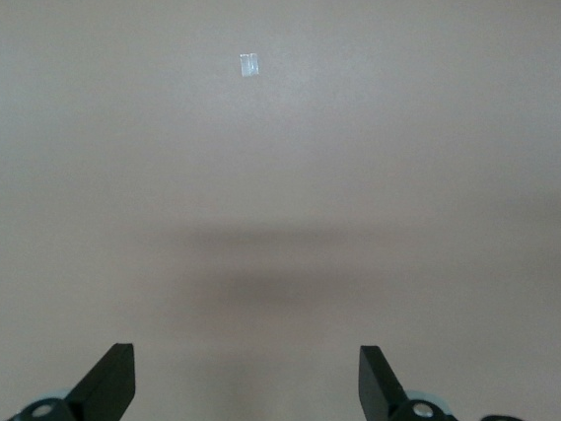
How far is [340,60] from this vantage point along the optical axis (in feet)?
1.757

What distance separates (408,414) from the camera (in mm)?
104

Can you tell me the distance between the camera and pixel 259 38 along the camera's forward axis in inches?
20.93

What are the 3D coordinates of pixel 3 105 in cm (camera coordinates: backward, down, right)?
(-55.5, -15.6, -41.3)

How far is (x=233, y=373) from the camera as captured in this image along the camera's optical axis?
2.057ft

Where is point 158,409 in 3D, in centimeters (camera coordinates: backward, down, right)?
(-64.3, 33.9, -20.8)

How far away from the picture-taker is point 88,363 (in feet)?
2.062

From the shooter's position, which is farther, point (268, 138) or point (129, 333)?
point (129, 333)

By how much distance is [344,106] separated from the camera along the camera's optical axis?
1.796 feet

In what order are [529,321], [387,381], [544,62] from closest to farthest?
[387,381], [544,62], [529,321]

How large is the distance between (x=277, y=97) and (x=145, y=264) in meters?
0.327

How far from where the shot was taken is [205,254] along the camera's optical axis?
0.591 meters

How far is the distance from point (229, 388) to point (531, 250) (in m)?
0.524

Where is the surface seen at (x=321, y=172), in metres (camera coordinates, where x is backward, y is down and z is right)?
(-0.565, -0.057, 0.061)

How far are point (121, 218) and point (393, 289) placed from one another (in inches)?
17.11

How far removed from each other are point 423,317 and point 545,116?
0.343m

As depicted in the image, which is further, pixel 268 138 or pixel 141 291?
pixel 141 291

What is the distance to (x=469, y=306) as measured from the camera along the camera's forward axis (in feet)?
1.961

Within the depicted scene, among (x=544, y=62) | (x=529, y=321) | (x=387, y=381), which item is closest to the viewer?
(x=387, y=381)

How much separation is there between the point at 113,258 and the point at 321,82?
415 mm

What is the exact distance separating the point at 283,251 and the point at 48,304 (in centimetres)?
39.3

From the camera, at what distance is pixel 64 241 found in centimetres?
59.1

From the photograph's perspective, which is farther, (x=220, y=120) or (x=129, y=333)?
(x=129, y=333)
